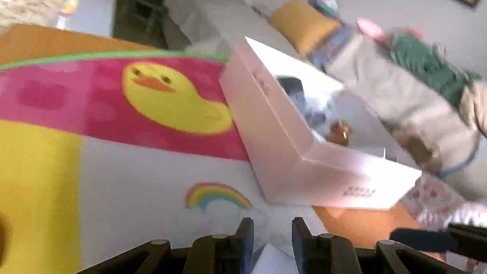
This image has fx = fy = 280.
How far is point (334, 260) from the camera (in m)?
0.082
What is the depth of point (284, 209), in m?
0.227
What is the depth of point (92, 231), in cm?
12.0
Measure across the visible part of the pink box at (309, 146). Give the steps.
Real size: about 24.1 cm
Edges: (227, 63), (370, 208)
Size in pixels = sqrt((370 - 227)^2 + (208 - 63)^2) = 204 px
